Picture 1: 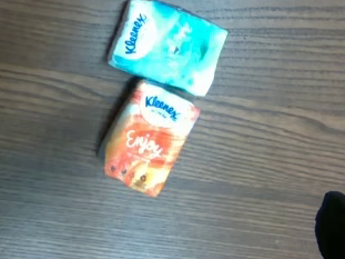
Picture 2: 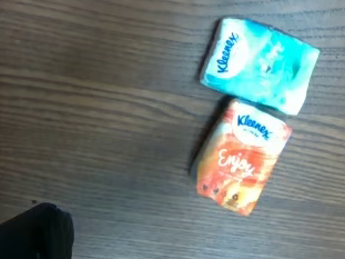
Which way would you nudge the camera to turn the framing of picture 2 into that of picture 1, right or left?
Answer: right
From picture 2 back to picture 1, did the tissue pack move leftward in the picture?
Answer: yes
